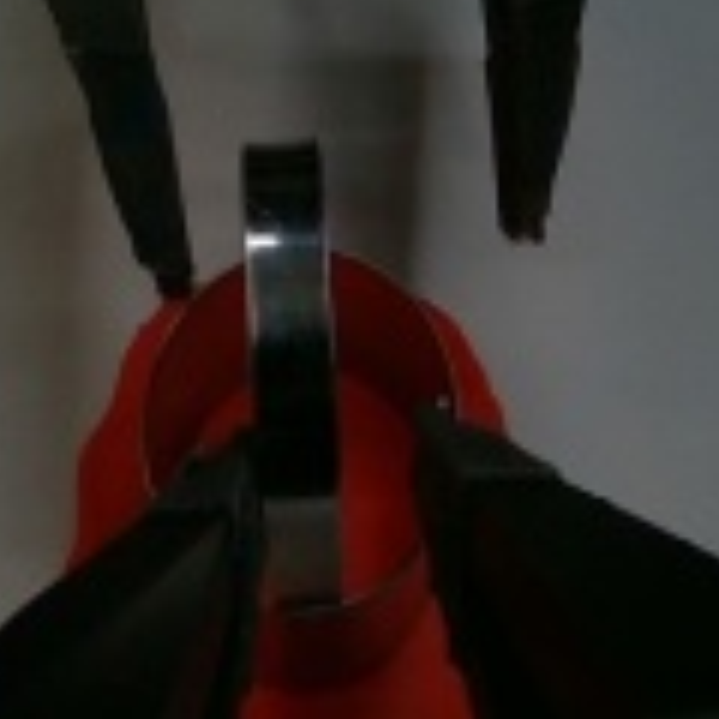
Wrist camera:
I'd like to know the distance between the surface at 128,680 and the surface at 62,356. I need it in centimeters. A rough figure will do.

~15 centimeters.

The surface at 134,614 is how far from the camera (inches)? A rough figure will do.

~3 inches.

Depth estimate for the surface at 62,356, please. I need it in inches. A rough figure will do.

~9 inches.

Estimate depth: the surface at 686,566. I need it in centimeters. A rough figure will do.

~9 centimeters.

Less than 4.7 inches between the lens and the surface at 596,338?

No.

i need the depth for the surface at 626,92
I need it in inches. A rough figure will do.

~10 inches.

